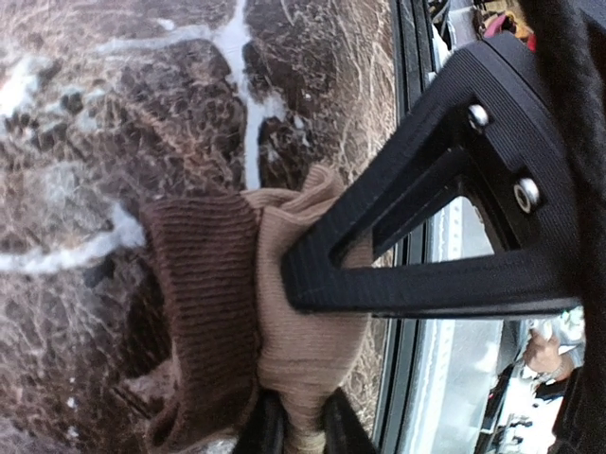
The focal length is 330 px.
Prompt: For the point at (350,83) and the point at (79,329), how much farther from the camera is the first? Report lengths in centimetres.
Response: 7.9 centimetres

Prompt: How far is the point at (472,363) located from the point at (79,329)? Report lengths in centimetres.
Response: 40.0 centimetres

Prompt: Which sits in front relative to the camera, the point at (367,340) or the point at (260,360)?
Response: the point at (260,360)

